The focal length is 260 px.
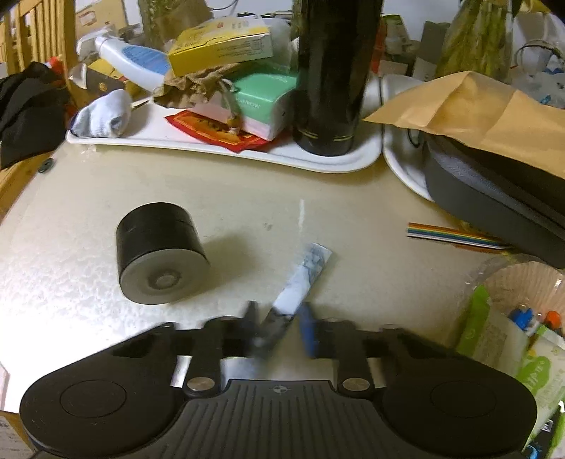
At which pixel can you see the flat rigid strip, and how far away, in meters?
(300,282), 0.168 meters

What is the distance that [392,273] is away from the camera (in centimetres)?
18.2

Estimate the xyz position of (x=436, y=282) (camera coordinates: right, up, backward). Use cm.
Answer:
(12.0, -2.9, -17.7)

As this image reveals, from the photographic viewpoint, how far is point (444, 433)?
3.6 cm

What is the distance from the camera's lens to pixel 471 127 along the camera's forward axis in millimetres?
130

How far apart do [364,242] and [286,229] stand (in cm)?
6.1

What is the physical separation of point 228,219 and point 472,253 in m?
0.212

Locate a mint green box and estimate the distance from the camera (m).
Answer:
(265,95), 0.203 m

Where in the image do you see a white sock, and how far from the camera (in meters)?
(102, 117), 0.242 meters

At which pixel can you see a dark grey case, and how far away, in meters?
(487, 204), 0.146 meters

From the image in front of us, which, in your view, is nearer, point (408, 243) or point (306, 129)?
point (408, 243)

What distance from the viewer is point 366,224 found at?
0.203 metres

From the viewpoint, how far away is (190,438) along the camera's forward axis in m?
0.039

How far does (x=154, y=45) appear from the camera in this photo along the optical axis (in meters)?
0.293

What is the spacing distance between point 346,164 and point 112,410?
225 millimetres

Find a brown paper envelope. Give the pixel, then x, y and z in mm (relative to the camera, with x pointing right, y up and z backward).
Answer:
(476, 117), at (140, 91, -133)

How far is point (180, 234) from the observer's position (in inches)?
5.52

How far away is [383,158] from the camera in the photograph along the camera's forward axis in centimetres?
24.5

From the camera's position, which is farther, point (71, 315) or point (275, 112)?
point (275, 112)

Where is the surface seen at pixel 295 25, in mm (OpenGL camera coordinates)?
(19, 267, -240)

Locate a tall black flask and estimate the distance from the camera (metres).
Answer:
[332,77], 0.178 metres

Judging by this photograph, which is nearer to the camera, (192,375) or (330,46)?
(192,375)

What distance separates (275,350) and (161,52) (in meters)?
0.411
